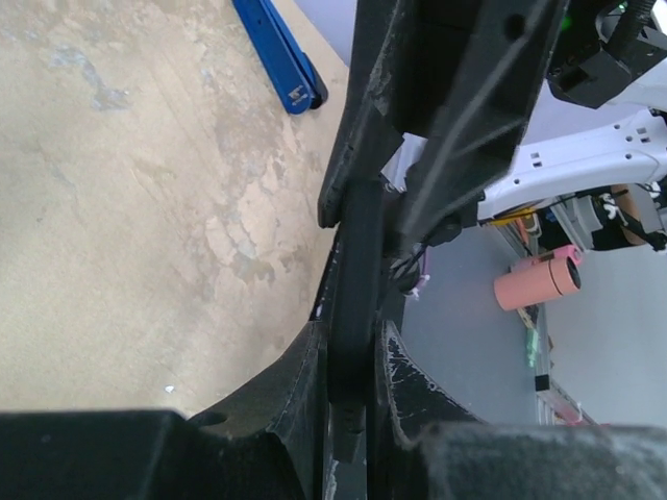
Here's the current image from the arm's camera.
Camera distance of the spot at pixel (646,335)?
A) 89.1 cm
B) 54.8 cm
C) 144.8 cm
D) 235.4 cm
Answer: D) 235.4 cm
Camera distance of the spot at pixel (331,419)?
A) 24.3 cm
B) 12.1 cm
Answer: B) 12.1 cm
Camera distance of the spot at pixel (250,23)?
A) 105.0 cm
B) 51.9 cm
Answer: B) 51.9 cm
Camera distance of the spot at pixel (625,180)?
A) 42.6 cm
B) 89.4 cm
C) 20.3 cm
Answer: A) 42.6 cm
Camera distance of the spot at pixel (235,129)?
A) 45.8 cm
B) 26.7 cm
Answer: A) 45.8 cm
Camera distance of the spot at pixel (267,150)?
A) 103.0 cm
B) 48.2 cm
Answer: B) 48.2 cm
